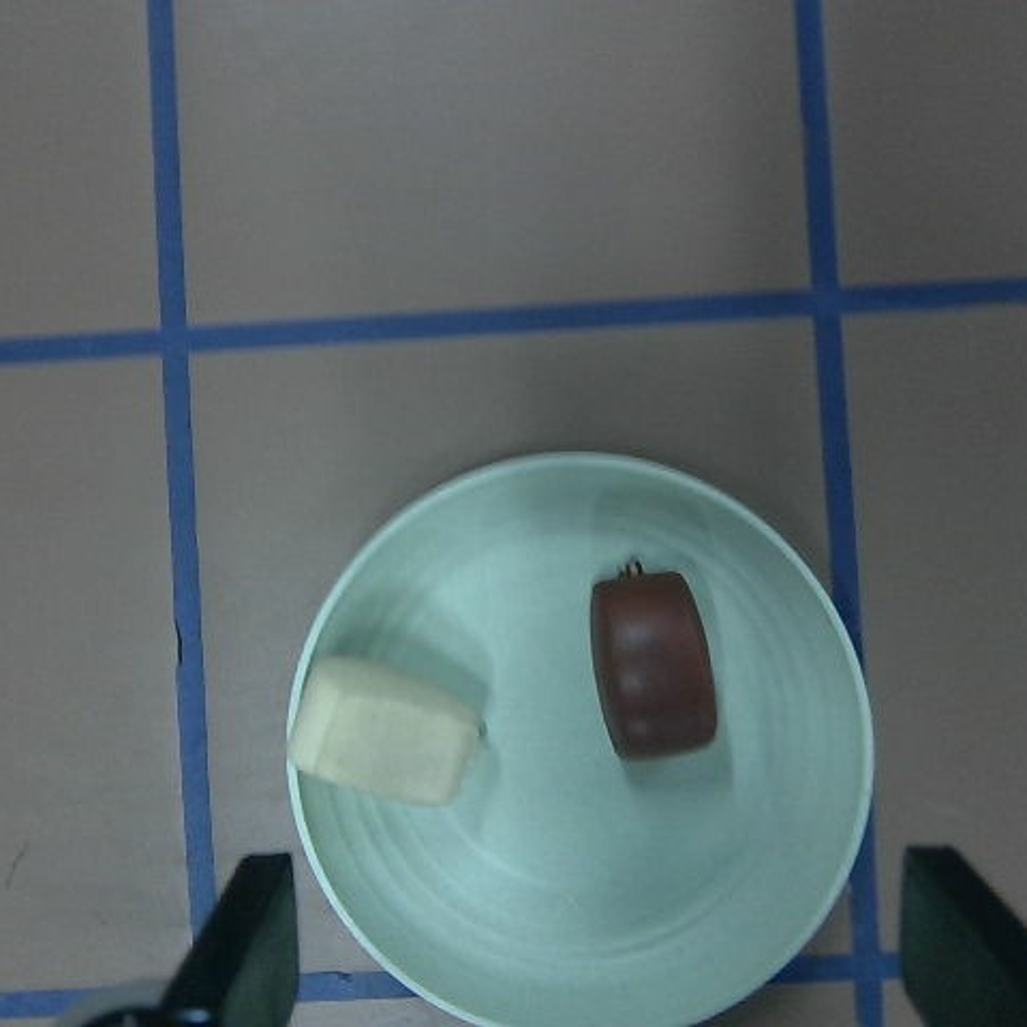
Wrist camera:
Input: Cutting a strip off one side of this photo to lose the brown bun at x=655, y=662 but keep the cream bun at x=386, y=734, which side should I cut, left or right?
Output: right
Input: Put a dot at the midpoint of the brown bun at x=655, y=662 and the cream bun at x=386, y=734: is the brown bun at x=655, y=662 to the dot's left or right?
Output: right
